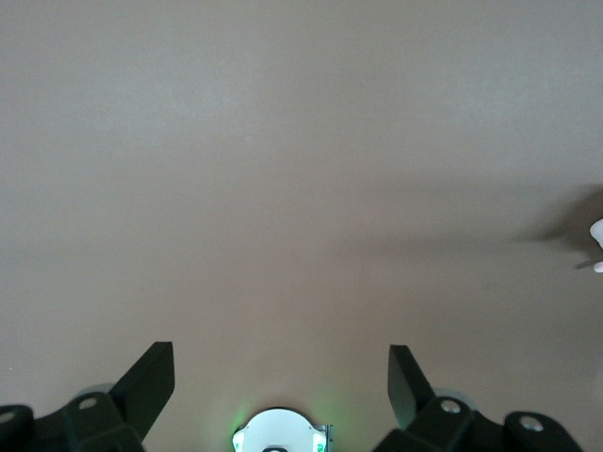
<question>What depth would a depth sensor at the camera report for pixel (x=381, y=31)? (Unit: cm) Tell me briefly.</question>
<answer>Somewhere near 54.9 cm.</answer>
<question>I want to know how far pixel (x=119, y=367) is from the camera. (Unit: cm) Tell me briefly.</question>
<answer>About 68.9 cm.</answer>
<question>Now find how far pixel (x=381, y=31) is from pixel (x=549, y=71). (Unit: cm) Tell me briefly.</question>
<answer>Around 26.9 cm, point to point.</answer>
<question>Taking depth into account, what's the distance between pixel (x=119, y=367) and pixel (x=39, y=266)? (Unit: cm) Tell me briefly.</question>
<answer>Straight line: 23.6 cm.</answer>
